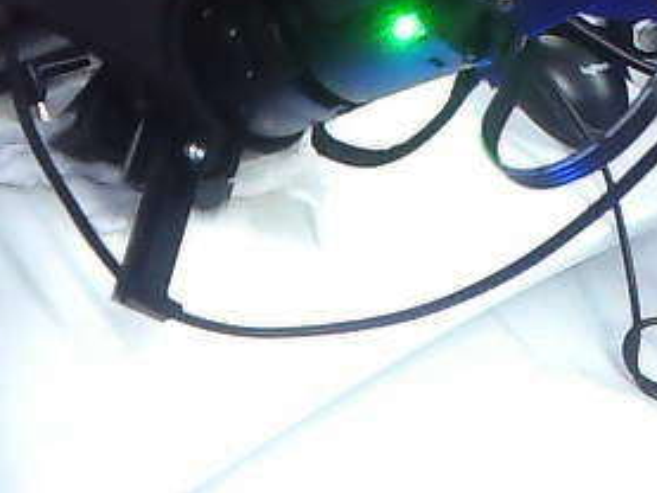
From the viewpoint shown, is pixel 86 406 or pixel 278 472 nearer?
pixel 86 406

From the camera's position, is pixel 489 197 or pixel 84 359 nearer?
pixel 84 359

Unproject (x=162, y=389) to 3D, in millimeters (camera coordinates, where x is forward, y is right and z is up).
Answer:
(401, -60, -52)

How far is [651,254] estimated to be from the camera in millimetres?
587

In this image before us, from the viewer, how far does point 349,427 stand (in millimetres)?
471

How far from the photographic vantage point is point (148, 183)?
379 millimetres

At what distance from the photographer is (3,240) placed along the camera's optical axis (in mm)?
419

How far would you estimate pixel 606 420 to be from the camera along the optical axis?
51.3 cm

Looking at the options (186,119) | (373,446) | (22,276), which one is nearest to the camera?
(186,119)

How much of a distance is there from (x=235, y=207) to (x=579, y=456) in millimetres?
194

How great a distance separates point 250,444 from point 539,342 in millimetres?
187

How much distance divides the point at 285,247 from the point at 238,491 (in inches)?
3.90

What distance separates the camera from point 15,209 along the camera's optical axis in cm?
42.9

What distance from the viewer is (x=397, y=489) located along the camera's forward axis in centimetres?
46.0

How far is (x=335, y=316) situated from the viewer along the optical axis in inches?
17.40

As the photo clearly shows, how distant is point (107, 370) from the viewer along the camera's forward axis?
39.9 centimetres

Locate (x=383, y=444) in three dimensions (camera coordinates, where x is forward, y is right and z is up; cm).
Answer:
(47.1, 2.4, -8.5)

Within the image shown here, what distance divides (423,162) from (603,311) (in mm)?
131

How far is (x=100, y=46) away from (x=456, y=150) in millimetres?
226

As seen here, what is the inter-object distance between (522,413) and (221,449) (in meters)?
0.17

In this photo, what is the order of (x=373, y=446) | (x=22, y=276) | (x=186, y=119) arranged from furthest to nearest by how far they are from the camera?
(x=373, y=446), (x=22, y=276), (x=186, y=119)

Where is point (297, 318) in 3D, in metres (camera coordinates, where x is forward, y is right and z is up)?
(0.436, -0.012, -0.029)
